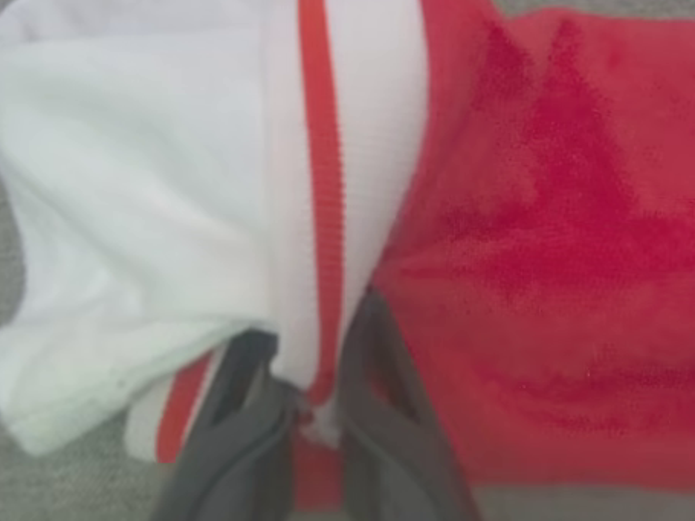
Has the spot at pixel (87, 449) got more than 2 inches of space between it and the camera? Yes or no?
yes
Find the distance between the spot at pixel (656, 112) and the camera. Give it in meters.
0.125 meters
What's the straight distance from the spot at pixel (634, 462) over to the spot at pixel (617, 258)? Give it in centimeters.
3.7 centimeters
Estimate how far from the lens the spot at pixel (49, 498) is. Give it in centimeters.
12.6 centimeters
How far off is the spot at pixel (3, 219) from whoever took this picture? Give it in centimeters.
14.2 centimeters
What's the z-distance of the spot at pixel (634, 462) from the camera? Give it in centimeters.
13.0 centimeters
